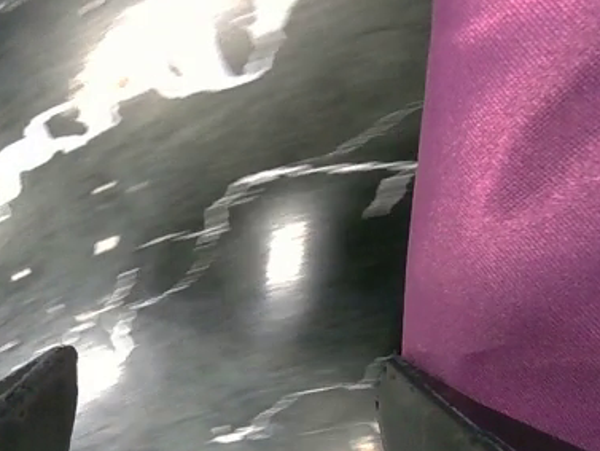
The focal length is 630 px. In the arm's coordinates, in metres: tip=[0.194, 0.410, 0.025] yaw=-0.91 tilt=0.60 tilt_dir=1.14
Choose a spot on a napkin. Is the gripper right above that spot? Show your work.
Napkin: at (572, 185)
Spot straight below the gripper: (237, 344)
Offset right in the picture ≈ 0.069 m
Offset up in the picture ≈ 0.048 m
Picture right, in the arm's axes = (cos(yaw), sin(yaw)) = (cos(-0.91), sin(-0.91)) = (0.614, -0.790)
Picture up, in the arm's axes = (-sin(yaw), cos(yaw)) = (0.790, 0.614)
Move = offset right × picture right + offset up × picture up = 0.069 × (0.614, -0.790) + 0.048 × (0.790, 0.614) = (0.080, -0.025) m
New position = tip + move = (0.194, 0.410) + (0.080, -0.025) = (0.274, 0.385) m
Length of the move = √(0.080² + (-0.025)²) = 0.084 m
Lined up (within 0.02 m)? 0.084 ≥ 0.02, so no
